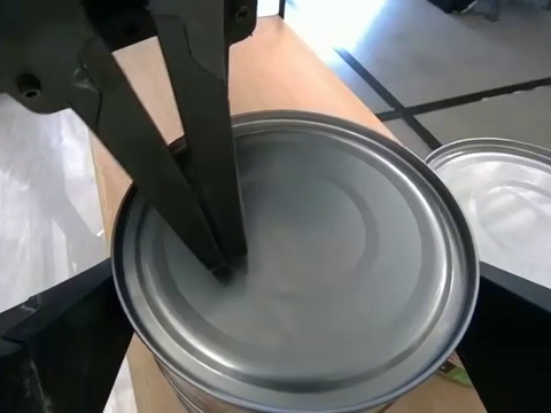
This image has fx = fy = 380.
**Question:** Distance, please: fingertips to the flat-lidded grey tin at (333, 325).
**Answer:** 3.0 centimetres

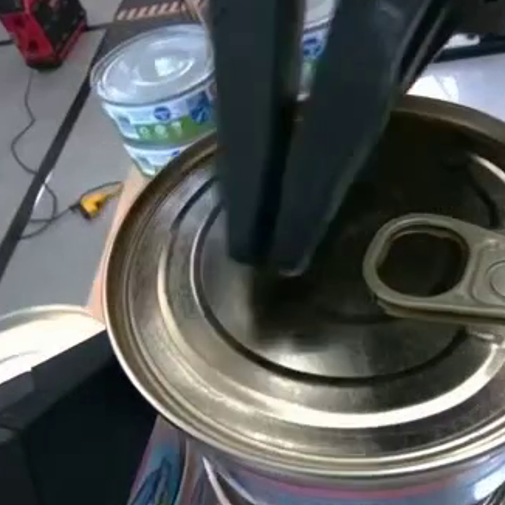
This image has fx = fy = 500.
**Question:** Distance, please: fingertips to the silver-lidded tin at (154, 75).
**Answer:** 23.9 centimetres

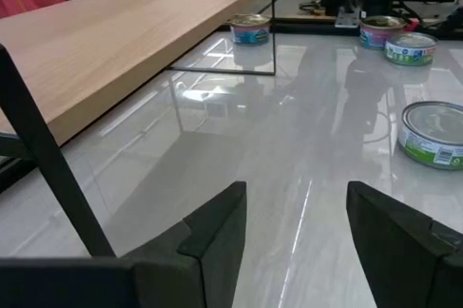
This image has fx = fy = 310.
**Question:** Distance, please: fingertips to the flat-lidded grey tin at (445, 131).
**Answer:** 26.0 centimetres

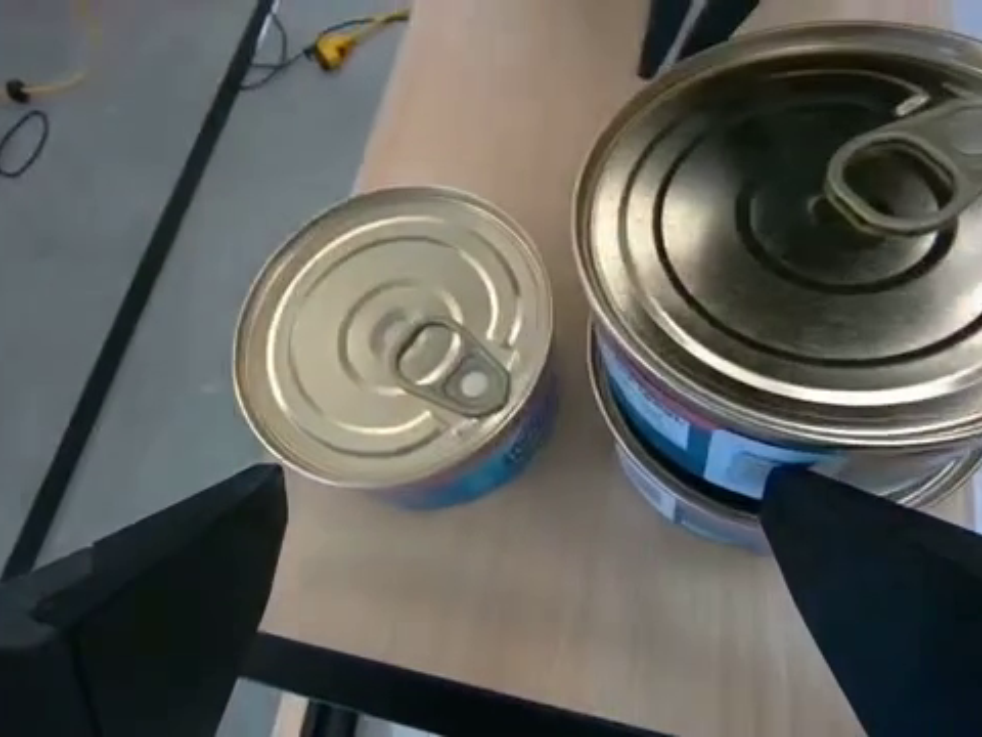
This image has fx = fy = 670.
**Question:** Distance, please: fingertips to the silver-lidded tin at (715, 512).
**Answer:** 5.5 centimetres

